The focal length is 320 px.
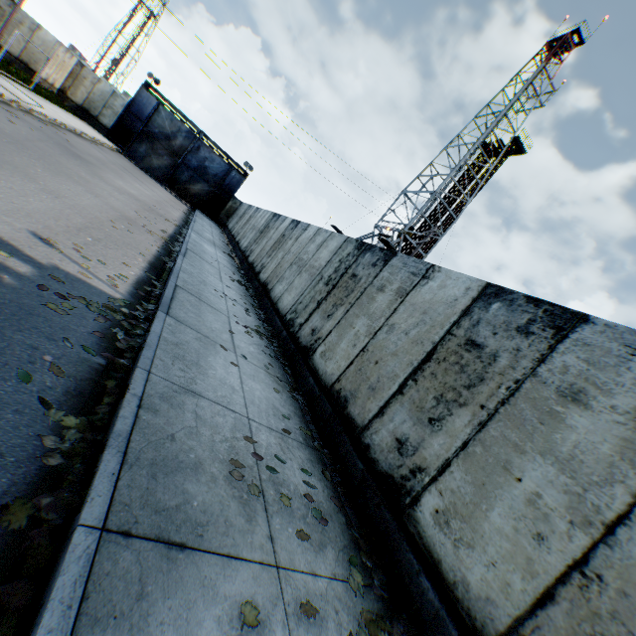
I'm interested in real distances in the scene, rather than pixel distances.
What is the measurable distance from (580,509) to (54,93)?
3585 centimetres

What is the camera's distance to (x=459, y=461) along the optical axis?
11.2 ft

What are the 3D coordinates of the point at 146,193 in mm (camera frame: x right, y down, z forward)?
(-9341, -6796, 17328)

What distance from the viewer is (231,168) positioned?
32125 millimetres

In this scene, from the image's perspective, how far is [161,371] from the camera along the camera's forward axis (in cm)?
368

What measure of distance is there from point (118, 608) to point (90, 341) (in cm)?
279

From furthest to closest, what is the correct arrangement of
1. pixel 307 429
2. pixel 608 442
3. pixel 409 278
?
pixel 409 278 > pixel 307 429 > pixel 608 442

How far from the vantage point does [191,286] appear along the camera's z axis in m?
7.40

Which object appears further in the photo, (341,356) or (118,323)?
(341,356)

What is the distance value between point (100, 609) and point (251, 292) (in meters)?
10.9

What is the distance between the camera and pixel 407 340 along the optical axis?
16.3 feet

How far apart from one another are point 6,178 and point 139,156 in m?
28.7

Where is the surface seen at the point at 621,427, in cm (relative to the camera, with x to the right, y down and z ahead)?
(252, 91, 264)

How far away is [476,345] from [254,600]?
3.46 metres

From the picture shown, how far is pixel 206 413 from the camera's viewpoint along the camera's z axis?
11.7ft

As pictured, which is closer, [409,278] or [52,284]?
[52,284]

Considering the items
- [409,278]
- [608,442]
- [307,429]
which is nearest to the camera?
[608,442]

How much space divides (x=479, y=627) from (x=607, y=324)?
294cm

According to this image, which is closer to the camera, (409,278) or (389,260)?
(409,278)

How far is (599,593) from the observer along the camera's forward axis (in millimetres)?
2252

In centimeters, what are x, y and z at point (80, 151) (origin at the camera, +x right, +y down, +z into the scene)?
(-1046, -735, 1404)

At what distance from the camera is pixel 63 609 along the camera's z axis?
1.49 meters

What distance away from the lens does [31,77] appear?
887 inches
